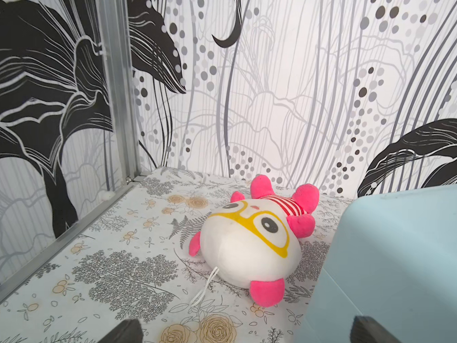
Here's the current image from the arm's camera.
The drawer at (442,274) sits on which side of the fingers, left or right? Right
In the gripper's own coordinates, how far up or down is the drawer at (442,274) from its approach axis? Up: 15 millimetres
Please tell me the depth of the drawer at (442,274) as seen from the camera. Approx. 100 millimetres
